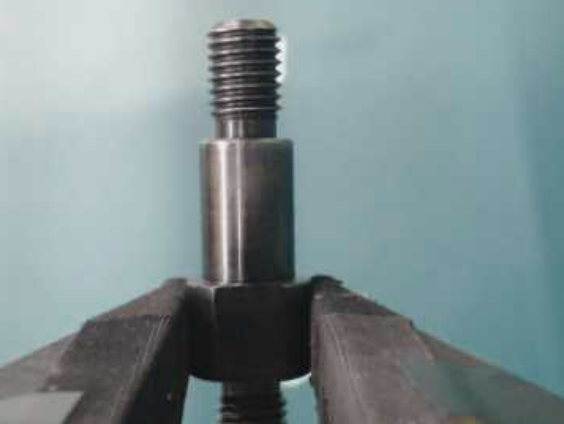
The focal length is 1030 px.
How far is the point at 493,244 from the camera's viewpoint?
0.953ft

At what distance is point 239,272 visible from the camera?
0.512 feet

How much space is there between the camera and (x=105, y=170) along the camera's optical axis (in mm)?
313

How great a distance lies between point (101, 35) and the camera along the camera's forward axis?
0.334 metres

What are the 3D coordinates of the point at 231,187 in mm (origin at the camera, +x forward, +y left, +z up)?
(157, 8, 4)

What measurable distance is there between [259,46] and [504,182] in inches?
6.12

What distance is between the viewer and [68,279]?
0.979 ft

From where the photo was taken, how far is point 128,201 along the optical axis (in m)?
0.308

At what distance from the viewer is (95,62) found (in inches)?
13.00

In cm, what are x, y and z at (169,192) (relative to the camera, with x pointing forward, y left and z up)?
(30.8, 3.4, 0.6)

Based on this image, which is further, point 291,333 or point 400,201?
point 400,201

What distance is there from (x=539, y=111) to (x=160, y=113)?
0.375 feet

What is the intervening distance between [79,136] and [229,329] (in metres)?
0.179

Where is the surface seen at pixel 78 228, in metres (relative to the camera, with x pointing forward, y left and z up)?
(0.305, 0.061, -0.005)

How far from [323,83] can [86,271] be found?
0.092 meters

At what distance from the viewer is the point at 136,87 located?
325mm

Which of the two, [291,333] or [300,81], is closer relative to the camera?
[291,333]

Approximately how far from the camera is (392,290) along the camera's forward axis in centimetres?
28.8

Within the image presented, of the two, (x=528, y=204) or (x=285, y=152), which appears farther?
(x=528, y=204)

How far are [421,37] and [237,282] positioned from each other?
0.608 ft
